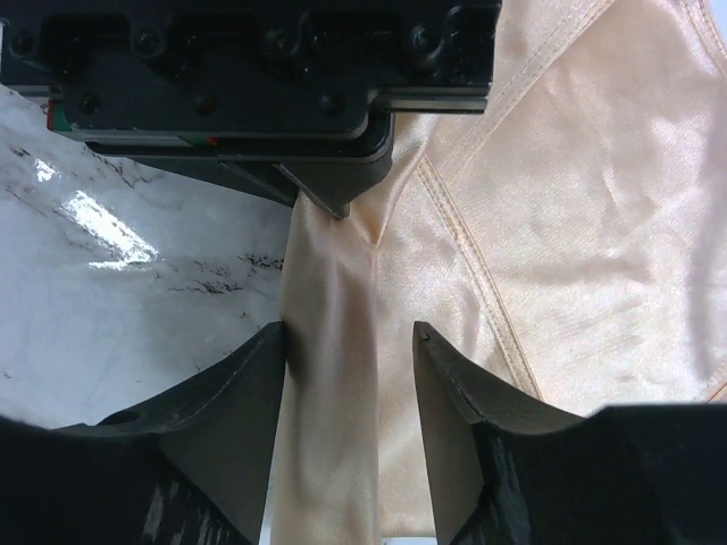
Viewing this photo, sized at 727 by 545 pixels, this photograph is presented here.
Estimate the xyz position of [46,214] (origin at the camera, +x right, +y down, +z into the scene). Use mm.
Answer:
(-107, -20, 147)

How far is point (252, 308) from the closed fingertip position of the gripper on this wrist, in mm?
43

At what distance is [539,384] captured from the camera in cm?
20.5

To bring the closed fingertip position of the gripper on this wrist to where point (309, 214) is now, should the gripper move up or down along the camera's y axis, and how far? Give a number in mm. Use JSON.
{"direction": "up", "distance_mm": 39}

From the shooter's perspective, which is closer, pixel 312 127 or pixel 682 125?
pixel 312 127

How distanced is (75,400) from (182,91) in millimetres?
142

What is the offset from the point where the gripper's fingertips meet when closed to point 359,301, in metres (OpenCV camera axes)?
(0.004, -0.010, 0.005)

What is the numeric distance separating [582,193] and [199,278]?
0.525 feet

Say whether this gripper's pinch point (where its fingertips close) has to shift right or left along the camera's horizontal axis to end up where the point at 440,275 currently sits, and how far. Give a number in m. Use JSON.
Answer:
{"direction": "right", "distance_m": 0.036}

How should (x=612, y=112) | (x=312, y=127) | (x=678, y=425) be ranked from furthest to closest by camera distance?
1. (x=612, y=112)
2. (x=312, y=127)
3. (x=678, y=425)

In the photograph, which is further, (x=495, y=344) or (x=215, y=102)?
(x=495, y=344)

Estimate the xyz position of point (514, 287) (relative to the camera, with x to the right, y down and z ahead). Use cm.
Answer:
(6.3, 0.6, 19.2)

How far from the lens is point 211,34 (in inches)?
2.65

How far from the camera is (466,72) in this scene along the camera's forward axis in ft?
0.207

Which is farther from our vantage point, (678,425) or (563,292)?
(563,292)

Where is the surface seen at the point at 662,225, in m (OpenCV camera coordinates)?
(0.136, -0.023, 0.203)

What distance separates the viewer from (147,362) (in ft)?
0.539

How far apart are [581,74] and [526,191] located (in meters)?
0.051

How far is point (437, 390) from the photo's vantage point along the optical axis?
9.6 centimetres

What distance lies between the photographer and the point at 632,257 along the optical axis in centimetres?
20.2

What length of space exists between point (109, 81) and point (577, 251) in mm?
184

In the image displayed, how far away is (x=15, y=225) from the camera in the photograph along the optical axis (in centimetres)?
14.6

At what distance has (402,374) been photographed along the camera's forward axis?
0.618 ft

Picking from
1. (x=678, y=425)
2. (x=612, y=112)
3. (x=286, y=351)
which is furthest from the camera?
(x=612, y=112)

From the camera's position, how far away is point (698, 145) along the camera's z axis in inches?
7.80

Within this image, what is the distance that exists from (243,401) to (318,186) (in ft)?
0.171

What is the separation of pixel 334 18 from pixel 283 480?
0.460 ft
